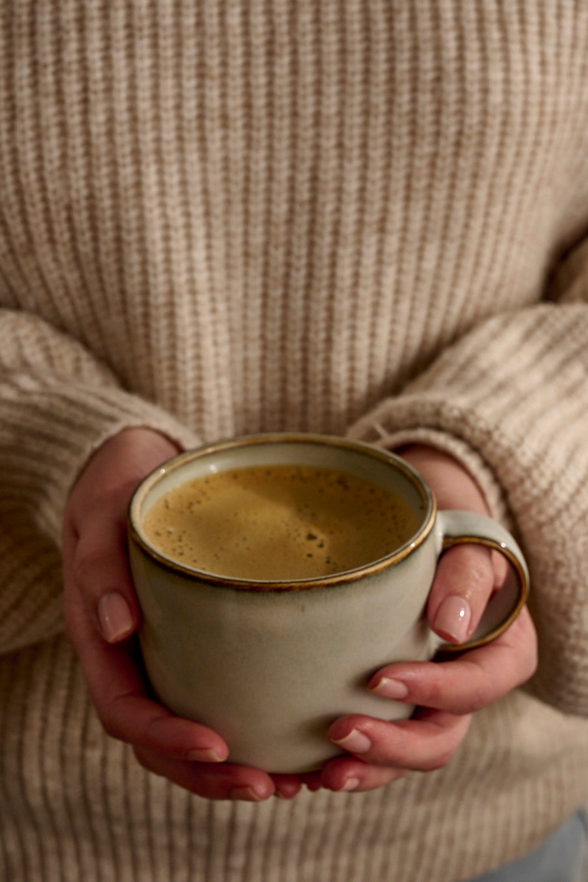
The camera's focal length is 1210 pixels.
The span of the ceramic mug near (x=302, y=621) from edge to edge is 10cm.
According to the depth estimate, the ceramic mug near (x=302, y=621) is 35cm from the camera.
